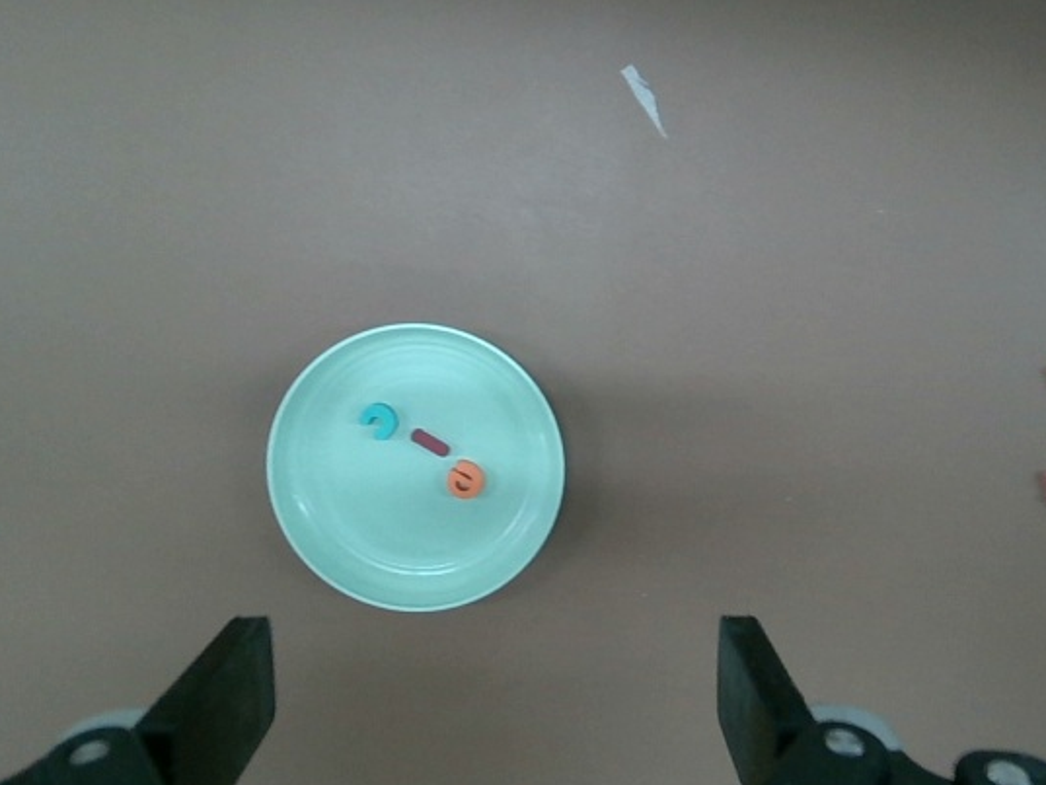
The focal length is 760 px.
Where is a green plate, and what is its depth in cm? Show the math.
Location: (415, 460)
Opposite edges: (267, 467), (563, 467)
Apparent span = 563 - 267 = 296 px
Actual span ≈ 19.8 cm
Distance from the camera = focal length · actual span / apparent span = 760 · 19.8 / 296 = 50.8 cm
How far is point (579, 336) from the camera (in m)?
0.53
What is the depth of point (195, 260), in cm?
51.0
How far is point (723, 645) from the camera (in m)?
0.15
